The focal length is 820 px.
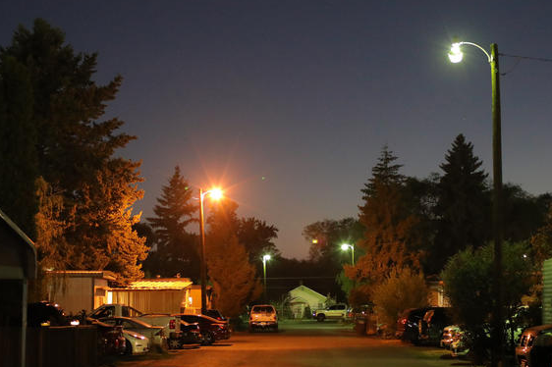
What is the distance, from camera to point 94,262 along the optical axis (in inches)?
1642

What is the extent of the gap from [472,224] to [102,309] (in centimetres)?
4744

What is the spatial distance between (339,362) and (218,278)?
31.7 metres

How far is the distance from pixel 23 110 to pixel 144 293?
87.6ft

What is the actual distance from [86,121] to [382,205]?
786 inches

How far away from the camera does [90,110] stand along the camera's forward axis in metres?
40.4

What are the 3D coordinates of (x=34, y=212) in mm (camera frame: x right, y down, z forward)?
(-5928, 720, 20204)

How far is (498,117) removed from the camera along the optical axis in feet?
68.8

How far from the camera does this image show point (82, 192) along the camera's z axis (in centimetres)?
4139

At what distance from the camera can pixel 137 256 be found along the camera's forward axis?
4339 cm

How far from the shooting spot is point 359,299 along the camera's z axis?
171 feet

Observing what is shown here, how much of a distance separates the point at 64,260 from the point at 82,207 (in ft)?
9.26

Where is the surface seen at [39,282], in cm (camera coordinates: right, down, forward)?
(-816, 342, 2823)

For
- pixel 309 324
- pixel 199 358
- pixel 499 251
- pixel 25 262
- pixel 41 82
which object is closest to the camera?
pixel 25 262

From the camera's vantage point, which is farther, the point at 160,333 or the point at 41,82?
the point at 41,82

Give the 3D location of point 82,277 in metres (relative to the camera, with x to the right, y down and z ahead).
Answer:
(-8.71, 4.24, 36.85)

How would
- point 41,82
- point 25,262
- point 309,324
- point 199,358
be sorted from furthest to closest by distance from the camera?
point 309,324
point 41,82
point 199,358
point 25,262

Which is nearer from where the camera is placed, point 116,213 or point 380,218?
point 116,213

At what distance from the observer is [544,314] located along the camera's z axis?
76.3ft

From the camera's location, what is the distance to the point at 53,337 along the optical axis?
15.9 metres

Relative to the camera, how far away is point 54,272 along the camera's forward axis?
3605cm

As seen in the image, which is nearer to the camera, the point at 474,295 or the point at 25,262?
the point at 25,262

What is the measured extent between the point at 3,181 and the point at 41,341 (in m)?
5.65
